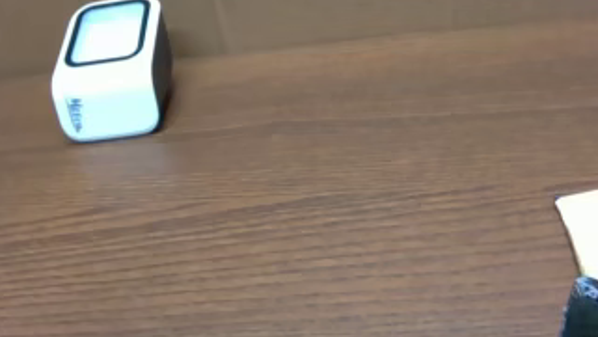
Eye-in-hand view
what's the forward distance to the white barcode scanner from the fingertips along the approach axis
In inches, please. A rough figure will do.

approx. 15 inches

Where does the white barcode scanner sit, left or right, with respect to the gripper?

left

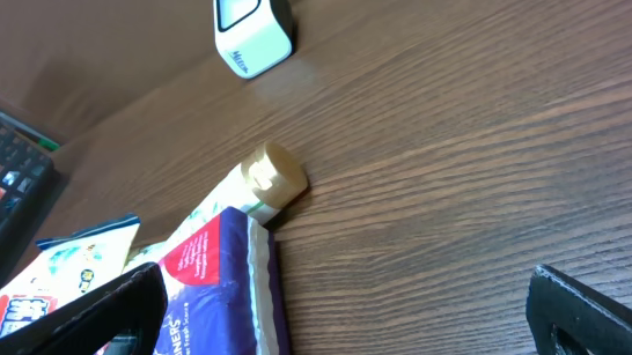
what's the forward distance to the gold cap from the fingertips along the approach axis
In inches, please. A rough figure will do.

approx. 6 inches

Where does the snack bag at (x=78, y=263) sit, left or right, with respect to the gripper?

left

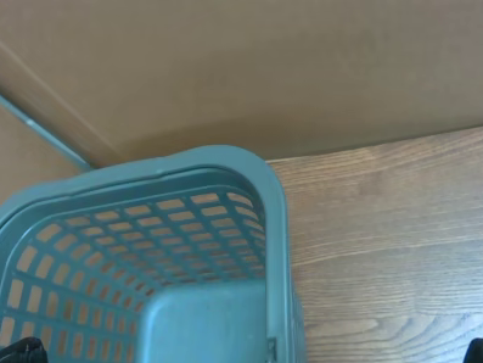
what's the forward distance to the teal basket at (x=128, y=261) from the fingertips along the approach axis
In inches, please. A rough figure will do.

approx. 14 inches

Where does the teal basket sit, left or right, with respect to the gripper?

left

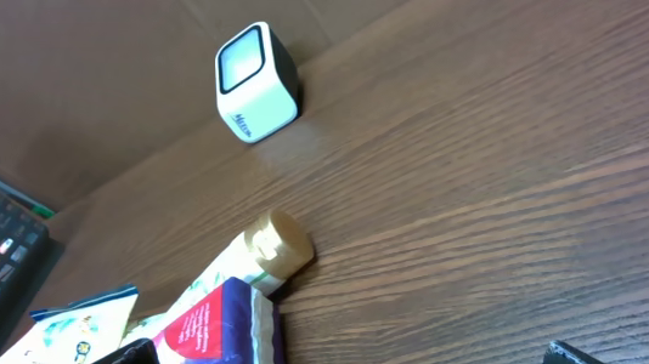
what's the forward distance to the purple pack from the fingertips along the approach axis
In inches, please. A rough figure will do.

approx. 4 inches

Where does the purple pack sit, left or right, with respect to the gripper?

left

